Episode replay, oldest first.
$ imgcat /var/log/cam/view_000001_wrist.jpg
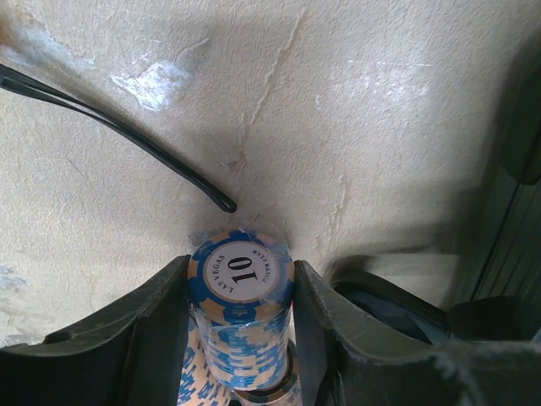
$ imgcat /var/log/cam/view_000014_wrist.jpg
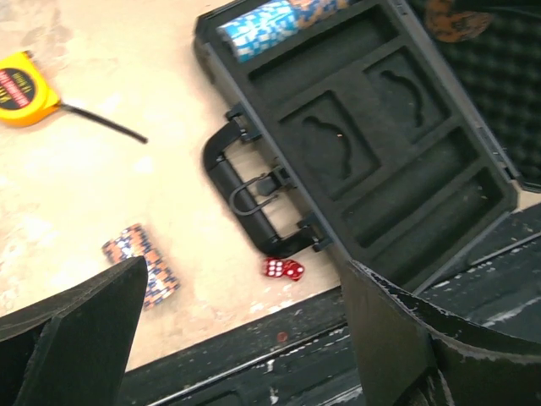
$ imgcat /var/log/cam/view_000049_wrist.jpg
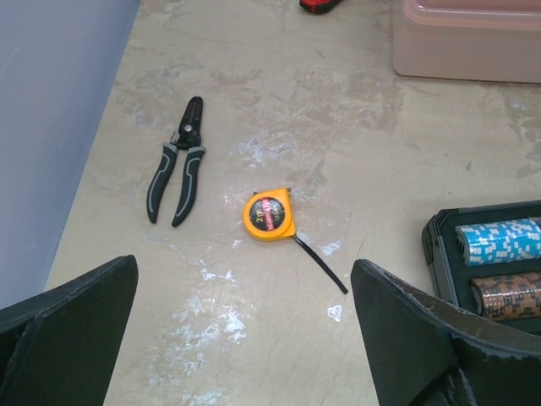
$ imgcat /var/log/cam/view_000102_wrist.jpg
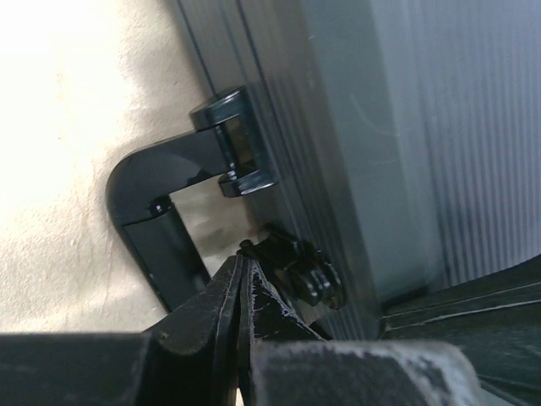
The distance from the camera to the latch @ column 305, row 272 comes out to 0.132 meters.
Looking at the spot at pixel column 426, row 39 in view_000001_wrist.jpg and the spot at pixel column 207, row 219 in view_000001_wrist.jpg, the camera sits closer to the spot at pixel column 426, row 39 in view_000001_wrist.jpg.
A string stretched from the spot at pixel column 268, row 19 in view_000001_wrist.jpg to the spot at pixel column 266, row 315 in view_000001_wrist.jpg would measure 0.090 meters.
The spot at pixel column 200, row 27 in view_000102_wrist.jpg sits 0.133 meters from the camera.
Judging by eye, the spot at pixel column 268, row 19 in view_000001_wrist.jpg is 0.094 meters from the camera.
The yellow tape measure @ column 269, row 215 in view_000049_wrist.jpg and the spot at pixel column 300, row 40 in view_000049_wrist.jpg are 0.265 meters apart.
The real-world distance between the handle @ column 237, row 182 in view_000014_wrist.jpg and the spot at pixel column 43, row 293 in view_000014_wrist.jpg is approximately 0.202 meters.
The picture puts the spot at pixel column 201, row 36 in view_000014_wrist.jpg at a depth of 0.333 meters.
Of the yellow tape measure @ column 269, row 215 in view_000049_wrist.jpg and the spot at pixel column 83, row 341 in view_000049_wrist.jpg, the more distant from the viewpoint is the yellow tape measure @ column 269, row 215 in view_000049_wrist.jpg.
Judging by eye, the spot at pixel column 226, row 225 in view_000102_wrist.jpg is 0.185 meters from the camera.
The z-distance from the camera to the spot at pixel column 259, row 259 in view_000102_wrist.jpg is 0.147 meters.
